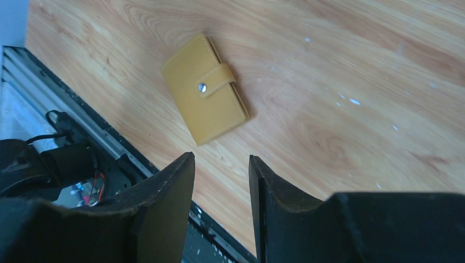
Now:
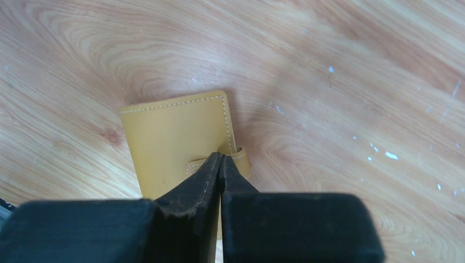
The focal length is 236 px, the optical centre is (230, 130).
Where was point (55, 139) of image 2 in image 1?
[146, 93]
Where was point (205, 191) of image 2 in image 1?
on the gripper
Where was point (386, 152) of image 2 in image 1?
[351, 99]
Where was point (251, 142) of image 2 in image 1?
[256, 93]
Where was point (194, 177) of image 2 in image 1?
on the gripper
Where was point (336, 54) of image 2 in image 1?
[310, 29]
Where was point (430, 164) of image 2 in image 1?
[386, 109]
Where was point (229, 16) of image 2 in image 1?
[243, 10]
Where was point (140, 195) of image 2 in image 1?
[189, 130]
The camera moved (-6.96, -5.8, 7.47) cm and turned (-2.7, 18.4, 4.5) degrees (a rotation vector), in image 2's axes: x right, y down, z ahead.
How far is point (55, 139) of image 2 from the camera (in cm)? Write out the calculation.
Same point in image 1: (146, 93)
Lens distortion: small
Without the rotation = (146, 93) rotated by (2.7, -18.4, -4.5) degrees = (40, 84)
Shift in y = 84 - 139 = -55 px
Pixels from centre = 84 - 130 = -46 px
Depth = (focal length × move down - pixels from centre × move ahead) / shift = (236 × (-5.8) - (-46) × 7.47) / (-55) = (-1368.8 - (-343.62)) / (-55) = -1025.18 / (-55) = 18.6 cm
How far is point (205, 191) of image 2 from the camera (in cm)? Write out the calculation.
Same point in image 1: it moves with the camera, so can't triangulate
Depth ≈ 8.7 cm
